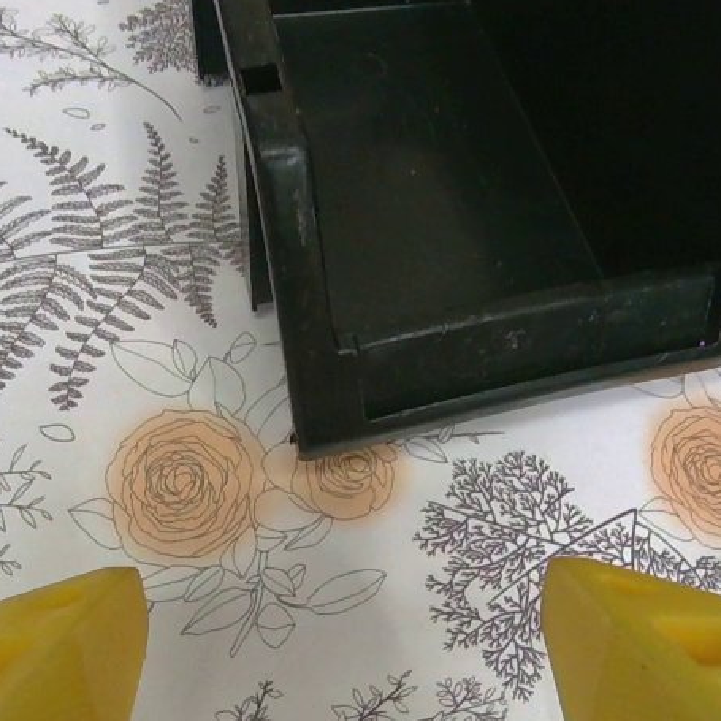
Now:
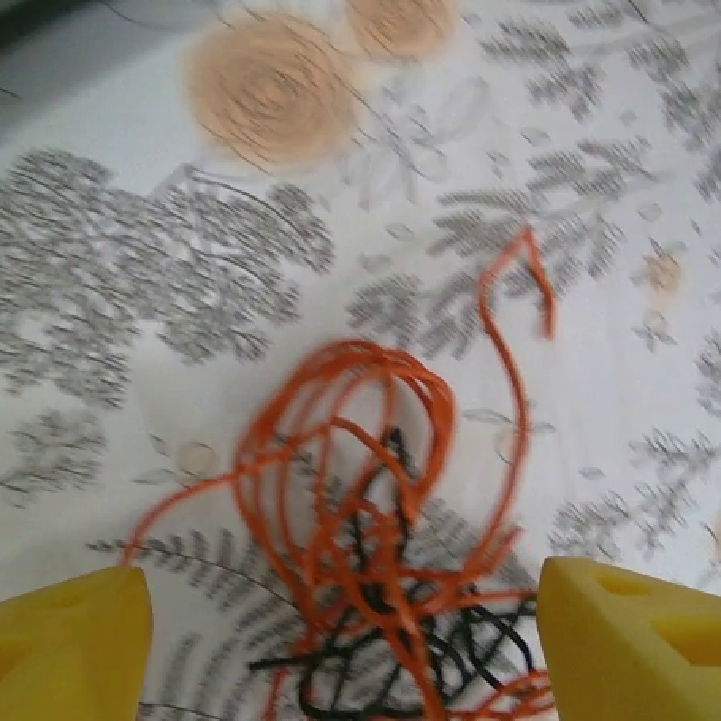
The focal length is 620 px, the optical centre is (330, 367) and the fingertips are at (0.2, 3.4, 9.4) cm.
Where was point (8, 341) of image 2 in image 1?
[458, 600]
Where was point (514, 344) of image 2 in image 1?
out of view
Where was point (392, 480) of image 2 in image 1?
out of view
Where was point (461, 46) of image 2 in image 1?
out of view
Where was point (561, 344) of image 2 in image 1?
out of view
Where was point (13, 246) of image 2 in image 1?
[483, 521]
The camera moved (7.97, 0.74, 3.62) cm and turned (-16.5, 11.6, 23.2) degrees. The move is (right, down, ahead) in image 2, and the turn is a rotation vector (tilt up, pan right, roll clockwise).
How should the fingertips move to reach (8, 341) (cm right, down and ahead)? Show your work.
Match in image 1: (458, 600)
Lens distortion: small
With the camera's turn undone = (458, 600) rotated by (16.5, -11.6, -23.2) degrees = (370, 373)
Parallax in x = 370 − 8 = 362 px
Pixels from centre = 370 − 330 = 40 px
Depth = (focal length × move right − pixels from centre × move ahead) ÷ parallax = (620 × 7.97 − 40 × 3.62) ÷ 362 = (4941.4 − 144.8) ÷ 362 = 4796.6 ÷ 362 = 13.3 cm
Right of the camera = (x − centre x) × depth ÷ focal length = (8 − 330) × 13.3 ÷ 620 = -6.9 cm
Down from the camera = (y − centre y) × depth ÷ focal length = (341 − 367) × 13.3 ÷ 620 = -0.6 cm
Offset = (right, down, depth) − fingertips = (-6.9, -0.6, 13.3) − (0.2, 3.4, 9.4) = (-7.1, -4.0, 3.9) cm
Is that point where the fingertips would close? no
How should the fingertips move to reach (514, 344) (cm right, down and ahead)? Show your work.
Match in image 1: out of view, so can't triangulate
Estimated depth ≈ 15.1 cm
Right of the camera = (x − centre x) × depth ÷ focal length = (514 − 330) × 15.1 ÷ 620 = 4.5 cm
Down from the camera = (y − centre y) × depth ÷ focal length = (344 − 367) × 15.1 ÷ 620 = -0.6 cm
Offset = (right, down, depth) − fingertips = (4.5, -0.6, 15.1) − (0.2, 3.4, 9.4) = (4.3, -4.0, 5.7) cm
Is that point where the fingertips would close? no
